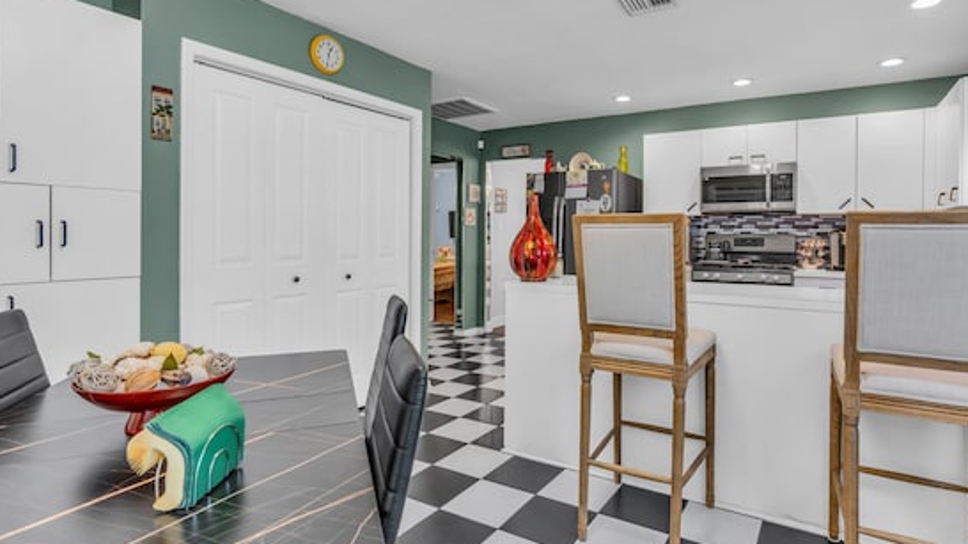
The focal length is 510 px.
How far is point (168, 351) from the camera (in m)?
1.119
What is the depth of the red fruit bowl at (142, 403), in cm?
99.6
